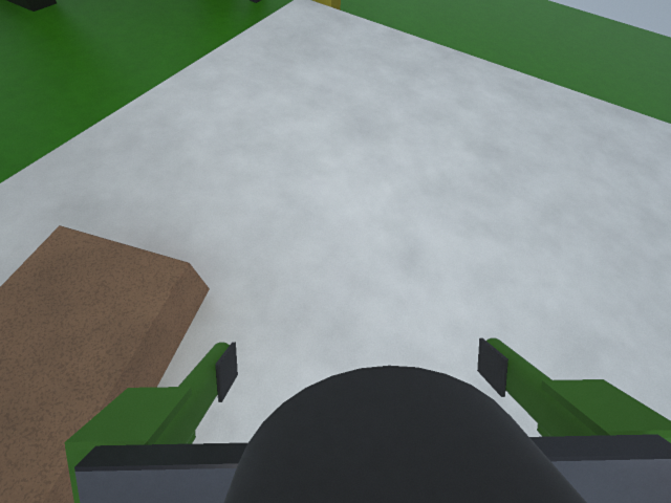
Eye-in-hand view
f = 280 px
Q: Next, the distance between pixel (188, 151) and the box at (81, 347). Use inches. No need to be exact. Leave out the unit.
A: 7
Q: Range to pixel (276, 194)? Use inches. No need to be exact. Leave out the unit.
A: 10
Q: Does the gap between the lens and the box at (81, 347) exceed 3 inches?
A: Yes.
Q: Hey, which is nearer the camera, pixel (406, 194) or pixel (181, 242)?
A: pixel (181, 242)
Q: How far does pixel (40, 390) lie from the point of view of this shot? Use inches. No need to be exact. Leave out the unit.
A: 5
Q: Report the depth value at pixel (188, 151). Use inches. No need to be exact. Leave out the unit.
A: 10
